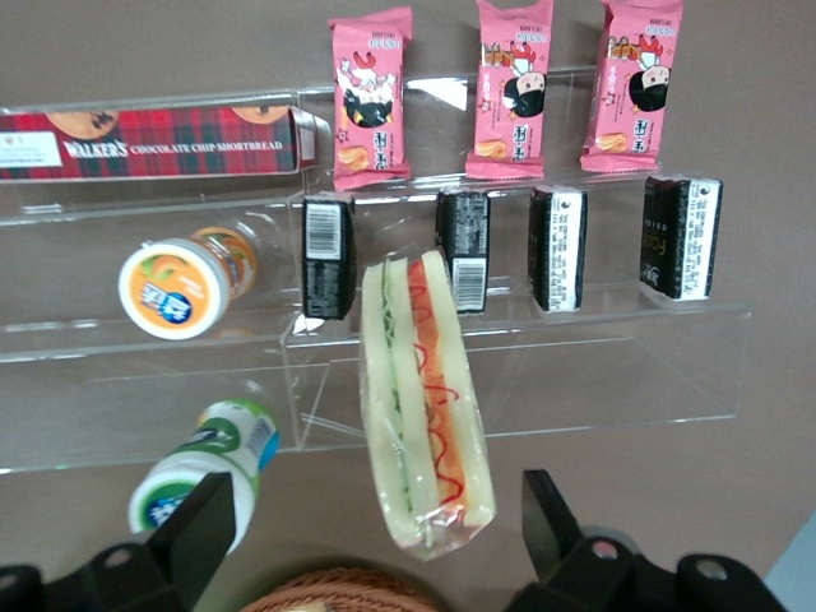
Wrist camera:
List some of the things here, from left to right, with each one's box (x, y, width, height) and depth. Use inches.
- clear acrylic display stand: [0, 68, 750, 402]; 18.2 in
- red plaid cookie box: [0, 99, 316, 82]; 12.0 in
- orange white container: [119, 227, 139, 113]; 10.5 in
- white green bottle: [129, 399, 150, 153]; 10.7 in
- small black box: [302, 193, 54, 127]; 11.4 in
- pink snack packet: [329, 6, 84, 184]; 13.1 in
- wrapped sandwich: [361, 251, 134, 309]; 9.2 in
- small black box: [436, 190, 55, 124]; 11.3 in
- pink snack packet: [465, 0, 88, 180]; 13.2 in
- small black box: [528, 186, 60, 125]; 11.5 in
- pink snack packet: [580, 0, 103, 172]; 13.3 in
- small black box: [640, 176, 82, 124]; 11.6 in

